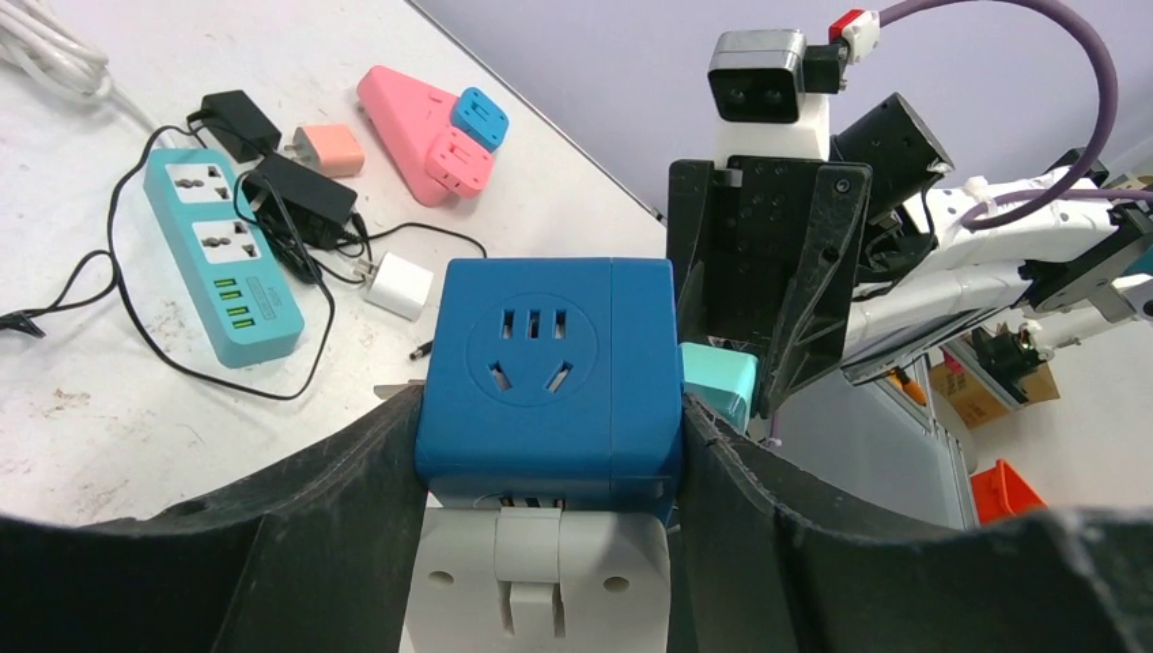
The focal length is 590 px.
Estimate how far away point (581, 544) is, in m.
0.126
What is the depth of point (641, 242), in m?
0.747
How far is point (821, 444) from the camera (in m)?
0.742
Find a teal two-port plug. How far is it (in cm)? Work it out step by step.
Pixel: (226, 261)
Endpoints: (174, 148), (270, 360)
Span in pixels = sqrt((270 - 174)^2 + (360 - 148)^2) = 233 px
True span ≈ 16.4 cm
Distance = focal length * true span / span in pixels = 590 * 16.4 / 233 = 41.5 cm
